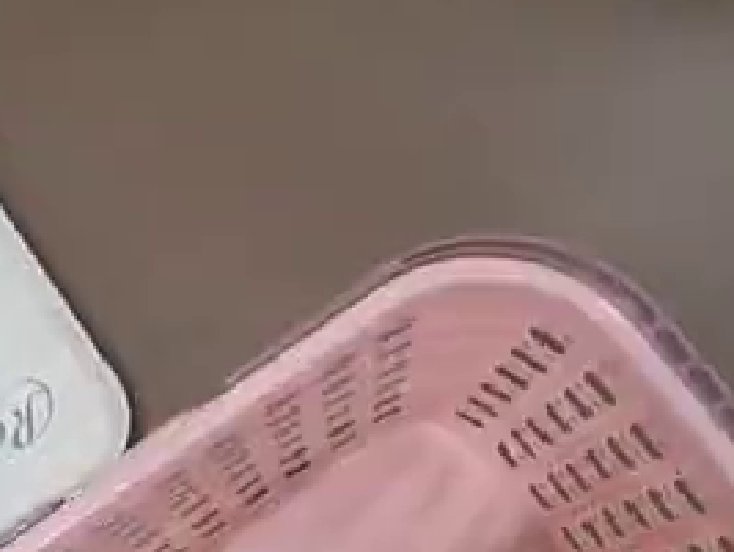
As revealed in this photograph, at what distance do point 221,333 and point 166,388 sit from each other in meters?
0.04

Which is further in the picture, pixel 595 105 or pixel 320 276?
pixel 595 105

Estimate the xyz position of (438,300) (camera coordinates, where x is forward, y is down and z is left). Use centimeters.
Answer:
(33.7, 0.8, -2.2)

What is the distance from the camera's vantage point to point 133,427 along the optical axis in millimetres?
479

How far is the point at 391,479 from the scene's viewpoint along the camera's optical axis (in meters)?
0.47

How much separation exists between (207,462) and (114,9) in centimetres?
29.1

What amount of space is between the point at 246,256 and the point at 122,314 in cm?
6.4

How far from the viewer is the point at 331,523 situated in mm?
469

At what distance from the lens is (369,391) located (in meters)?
0.41

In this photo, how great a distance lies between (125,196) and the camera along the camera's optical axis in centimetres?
51.3

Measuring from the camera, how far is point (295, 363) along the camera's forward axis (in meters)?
0.32

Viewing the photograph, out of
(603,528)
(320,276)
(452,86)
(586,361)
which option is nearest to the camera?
(586,361)

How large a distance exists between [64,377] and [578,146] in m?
0.27

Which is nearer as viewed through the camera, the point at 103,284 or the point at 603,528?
the point at 603,528

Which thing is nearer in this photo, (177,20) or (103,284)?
(103,284)

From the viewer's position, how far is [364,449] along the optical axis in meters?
0.47

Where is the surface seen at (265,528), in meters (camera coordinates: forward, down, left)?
(0.465, 0.112, 0.045)

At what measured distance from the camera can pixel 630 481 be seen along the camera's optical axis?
1.217ft

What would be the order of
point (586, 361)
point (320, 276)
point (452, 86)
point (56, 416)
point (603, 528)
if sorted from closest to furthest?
point (586, 361), point (603, 528), point (56, 416), point (320, 276), point (452, 86)

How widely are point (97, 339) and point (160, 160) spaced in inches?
3.70

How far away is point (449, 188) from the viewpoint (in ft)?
1.72

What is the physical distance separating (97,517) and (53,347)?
0.19 metres

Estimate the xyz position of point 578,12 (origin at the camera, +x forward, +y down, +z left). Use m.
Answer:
(0.557, -0.133, -0.106)
